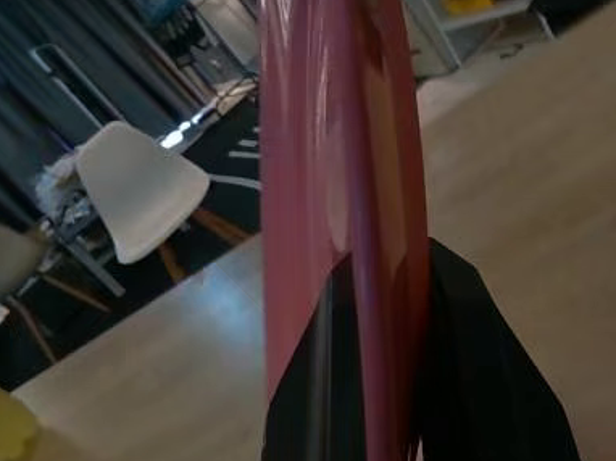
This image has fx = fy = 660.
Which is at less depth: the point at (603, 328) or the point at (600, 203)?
The point at (603, 328).
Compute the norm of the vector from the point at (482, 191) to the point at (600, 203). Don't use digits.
Ten centimetres.
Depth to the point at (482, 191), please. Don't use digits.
Forty-six centimetres.
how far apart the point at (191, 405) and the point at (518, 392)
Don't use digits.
Forty-seven centimetres.
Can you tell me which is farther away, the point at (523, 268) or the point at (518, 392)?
The point at (523, 268).
